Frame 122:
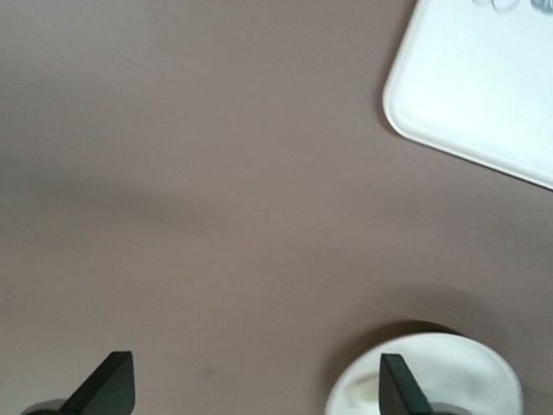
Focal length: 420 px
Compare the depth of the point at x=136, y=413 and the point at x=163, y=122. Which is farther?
the point at x=136, y=413
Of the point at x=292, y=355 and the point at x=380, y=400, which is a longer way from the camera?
the point at x=292, y=355
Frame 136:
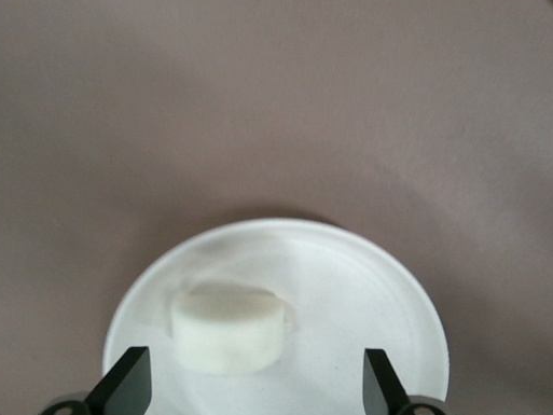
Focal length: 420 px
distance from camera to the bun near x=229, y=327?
22.8 cm
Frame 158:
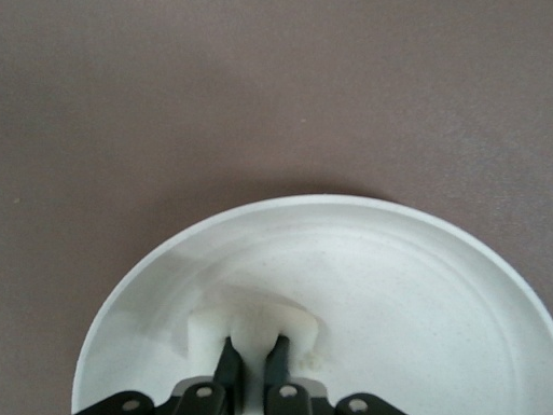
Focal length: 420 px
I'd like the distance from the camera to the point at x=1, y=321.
18.5 cm
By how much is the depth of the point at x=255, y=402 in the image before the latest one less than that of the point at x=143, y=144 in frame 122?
11.5 cm
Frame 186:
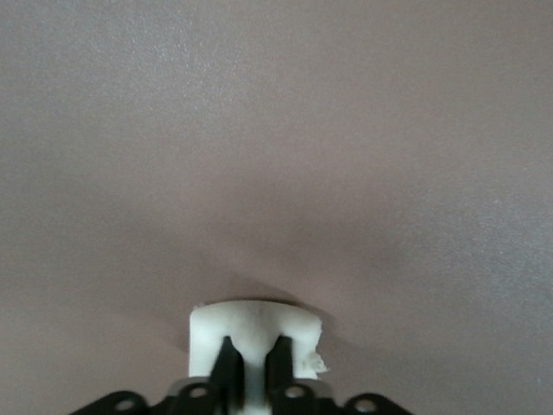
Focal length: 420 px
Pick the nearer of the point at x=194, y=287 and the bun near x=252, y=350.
the bun near x=252, y=350
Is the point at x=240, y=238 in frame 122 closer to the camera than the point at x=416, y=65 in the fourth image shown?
no
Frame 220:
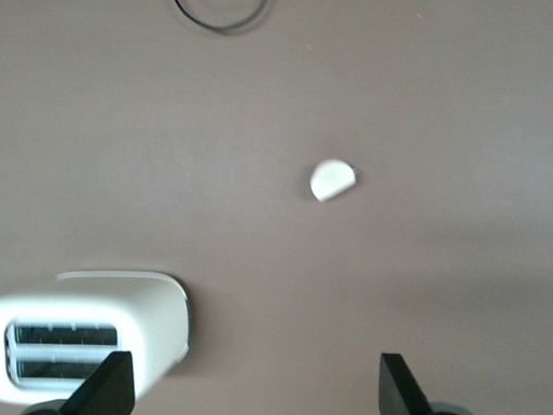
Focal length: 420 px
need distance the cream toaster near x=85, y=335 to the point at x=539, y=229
60.4 cm
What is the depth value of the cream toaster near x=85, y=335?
49.9 cm
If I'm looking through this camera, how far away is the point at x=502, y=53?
55.9 cm
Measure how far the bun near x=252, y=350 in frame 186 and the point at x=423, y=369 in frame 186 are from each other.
7.8 cm
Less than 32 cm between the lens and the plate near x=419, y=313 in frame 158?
yes
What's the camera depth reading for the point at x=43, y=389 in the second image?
26.0 cm
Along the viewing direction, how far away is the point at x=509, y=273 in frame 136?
24.8 cm
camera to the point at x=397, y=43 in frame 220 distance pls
57.5 cm
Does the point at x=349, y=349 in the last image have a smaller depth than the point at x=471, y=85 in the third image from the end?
no
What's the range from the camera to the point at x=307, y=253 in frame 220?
59.5 cm
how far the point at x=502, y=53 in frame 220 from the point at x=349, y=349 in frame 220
45.8 cm
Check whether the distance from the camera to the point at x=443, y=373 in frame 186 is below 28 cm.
yes
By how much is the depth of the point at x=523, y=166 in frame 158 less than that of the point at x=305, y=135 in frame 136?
6.7 cm
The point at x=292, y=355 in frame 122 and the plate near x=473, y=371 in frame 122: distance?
19.0 cm
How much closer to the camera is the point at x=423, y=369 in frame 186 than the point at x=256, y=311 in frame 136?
6.1 cm
